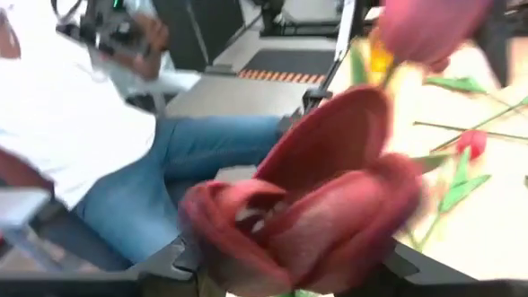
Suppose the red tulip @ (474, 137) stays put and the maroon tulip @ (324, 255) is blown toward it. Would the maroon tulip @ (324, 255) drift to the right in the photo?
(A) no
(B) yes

(B) yes

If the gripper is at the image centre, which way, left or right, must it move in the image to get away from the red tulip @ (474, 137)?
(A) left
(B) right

(A) left

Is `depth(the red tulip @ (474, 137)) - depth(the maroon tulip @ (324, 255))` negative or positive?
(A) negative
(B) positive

(B) positive

